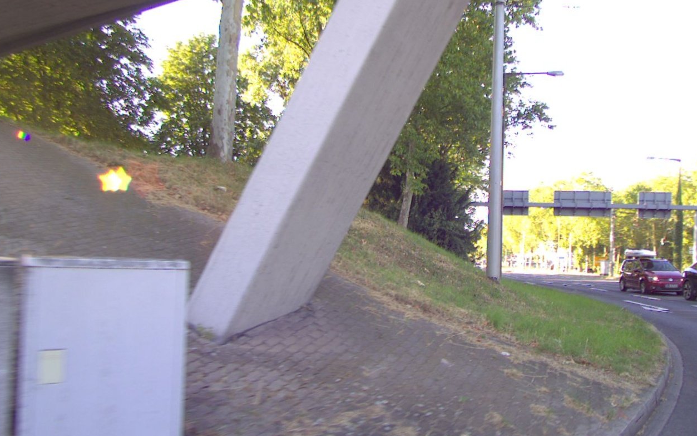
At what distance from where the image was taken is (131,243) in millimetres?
6506

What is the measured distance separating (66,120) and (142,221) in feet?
76.1

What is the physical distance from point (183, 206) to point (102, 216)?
4.44 ft

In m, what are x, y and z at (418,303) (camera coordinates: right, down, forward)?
(0.90, 1.06, 7.07)

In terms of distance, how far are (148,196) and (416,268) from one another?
195 inches

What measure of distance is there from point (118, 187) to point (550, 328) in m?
6.54

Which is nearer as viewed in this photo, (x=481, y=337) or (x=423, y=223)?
(x=481, y=337)

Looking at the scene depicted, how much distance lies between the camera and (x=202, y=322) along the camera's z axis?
5070mm

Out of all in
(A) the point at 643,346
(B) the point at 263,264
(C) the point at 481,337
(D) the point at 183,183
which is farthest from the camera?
(D) the point at 183,183

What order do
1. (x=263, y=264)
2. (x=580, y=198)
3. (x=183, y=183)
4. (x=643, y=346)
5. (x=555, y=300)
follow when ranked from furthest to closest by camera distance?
(x=580, y=198) → (x=555, y=300) → (x=183, y=183) → (x=643, y=346) → (x=263, y=264)

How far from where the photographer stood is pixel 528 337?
6.63m

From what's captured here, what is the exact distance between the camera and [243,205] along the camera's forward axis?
16.4 ft

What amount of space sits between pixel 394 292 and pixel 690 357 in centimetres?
473

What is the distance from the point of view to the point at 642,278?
80.4ft

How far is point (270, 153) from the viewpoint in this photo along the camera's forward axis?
16.2ft

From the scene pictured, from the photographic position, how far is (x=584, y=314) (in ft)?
36.8

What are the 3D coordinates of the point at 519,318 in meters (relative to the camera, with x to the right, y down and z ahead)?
(2.48, 1.40, 7.80)

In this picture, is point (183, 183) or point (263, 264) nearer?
point (263, 264)

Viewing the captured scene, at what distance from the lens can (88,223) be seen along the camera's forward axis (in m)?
6.73

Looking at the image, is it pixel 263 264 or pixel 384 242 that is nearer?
pixel 263 264

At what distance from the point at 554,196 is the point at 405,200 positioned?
2510 centimetres

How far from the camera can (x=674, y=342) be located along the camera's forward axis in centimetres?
948

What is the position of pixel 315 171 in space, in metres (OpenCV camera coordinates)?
(-0.29, -0.38, 4.87)
